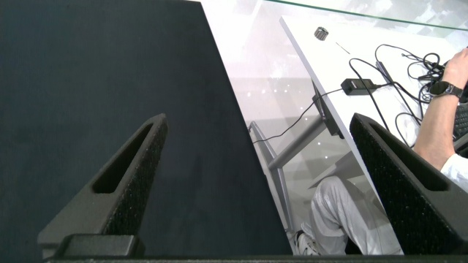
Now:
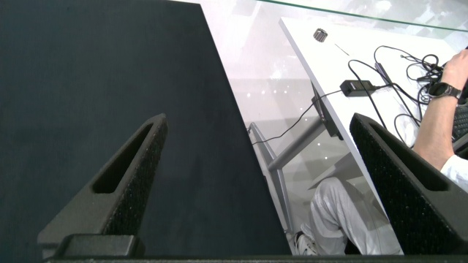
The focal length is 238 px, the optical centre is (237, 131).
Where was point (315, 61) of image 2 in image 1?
[316, 59]
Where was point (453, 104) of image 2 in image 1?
[454, 102]
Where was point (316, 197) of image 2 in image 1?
[317, 196]
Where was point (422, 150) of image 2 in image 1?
[422, 149]
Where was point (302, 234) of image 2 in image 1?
[302, 233]
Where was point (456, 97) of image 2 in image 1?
[457, 96]
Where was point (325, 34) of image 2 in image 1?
[326, 33]
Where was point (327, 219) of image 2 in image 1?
[328, 218]
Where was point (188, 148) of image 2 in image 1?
[188, 147]
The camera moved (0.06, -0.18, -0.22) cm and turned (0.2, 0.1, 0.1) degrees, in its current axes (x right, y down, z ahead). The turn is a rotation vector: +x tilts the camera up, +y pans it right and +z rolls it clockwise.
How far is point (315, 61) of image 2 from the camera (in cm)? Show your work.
Same point in image 1: (316, 59)
Lens distortion: small
With the camera's turn undone = (316, 59) rotated by (-0.2, -0.1, -0.1) degrees = (315, 60)
Disparity in y = 60 − 61 = -1 px, too small to triangulate
Estimated depth ≈ 82.9 cm
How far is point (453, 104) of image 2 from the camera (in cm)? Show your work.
Same point in image 1: (454, 102)
Lens distortion: small
With the camera's turn undone = (454, 102) rotated by (-0.2, -0.1, -0.1) degrees = (453, 103)
Disparity in y = 103 − 104 = -1 px, too small to triangulate
Estimated depth ≈ 64.3 cm
